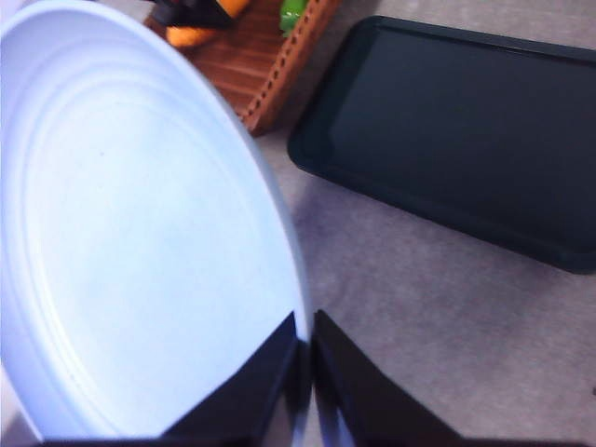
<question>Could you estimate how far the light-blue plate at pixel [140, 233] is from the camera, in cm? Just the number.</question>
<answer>17.7</answer>
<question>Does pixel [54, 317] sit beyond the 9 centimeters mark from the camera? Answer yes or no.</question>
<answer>Yes</answer>
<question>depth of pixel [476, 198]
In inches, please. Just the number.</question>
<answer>12.2</answer>
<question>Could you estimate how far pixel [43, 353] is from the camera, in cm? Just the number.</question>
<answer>21.3</answer>
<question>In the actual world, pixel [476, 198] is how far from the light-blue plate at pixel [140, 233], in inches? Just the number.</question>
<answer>9.3</answer>
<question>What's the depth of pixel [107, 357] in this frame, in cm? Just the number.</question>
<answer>19.9</answer>
